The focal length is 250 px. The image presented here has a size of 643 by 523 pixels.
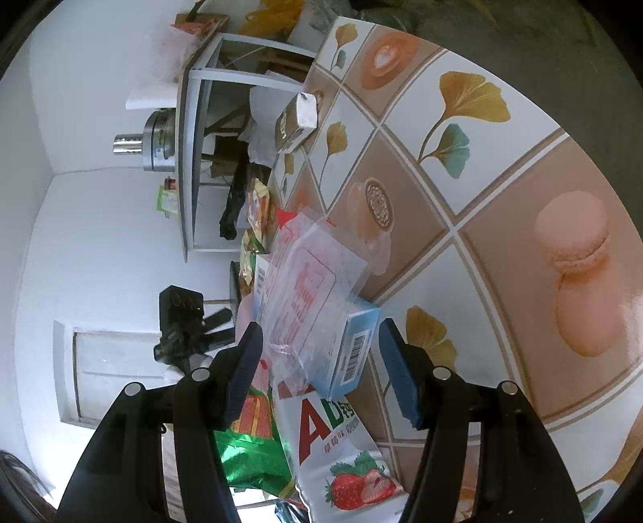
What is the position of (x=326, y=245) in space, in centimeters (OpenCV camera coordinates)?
(0.5, -1.2, 14.4)

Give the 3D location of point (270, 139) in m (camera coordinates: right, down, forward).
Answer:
(-0.268, -0.693, 1.212)

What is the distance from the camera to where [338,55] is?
0.666ft

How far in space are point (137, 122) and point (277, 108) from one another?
161.9 cm

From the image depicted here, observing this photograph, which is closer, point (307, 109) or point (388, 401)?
point (388, 401)

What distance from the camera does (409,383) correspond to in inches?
2.82

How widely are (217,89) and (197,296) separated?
1769mm

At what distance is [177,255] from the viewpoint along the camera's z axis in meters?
1.893

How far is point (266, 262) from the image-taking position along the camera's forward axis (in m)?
0.215

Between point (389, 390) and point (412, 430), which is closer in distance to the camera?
point (412, 430)

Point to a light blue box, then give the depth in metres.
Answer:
(345,354), 0.145 metres

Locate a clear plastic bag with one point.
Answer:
(305, 281)

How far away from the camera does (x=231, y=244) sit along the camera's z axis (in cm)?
155.5

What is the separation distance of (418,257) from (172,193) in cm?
138.2

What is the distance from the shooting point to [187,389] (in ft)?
0.213

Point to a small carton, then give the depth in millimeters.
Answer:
(297, 117), 241 millimeters

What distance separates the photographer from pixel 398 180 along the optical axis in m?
0.141

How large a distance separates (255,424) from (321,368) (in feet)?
0.682

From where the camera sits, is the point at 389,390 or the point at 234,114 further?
the point at 234,114

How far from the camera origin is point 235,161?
5.528 ft

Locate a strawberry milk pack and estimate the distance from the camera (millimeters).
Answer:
[342,442], 127 millimeters
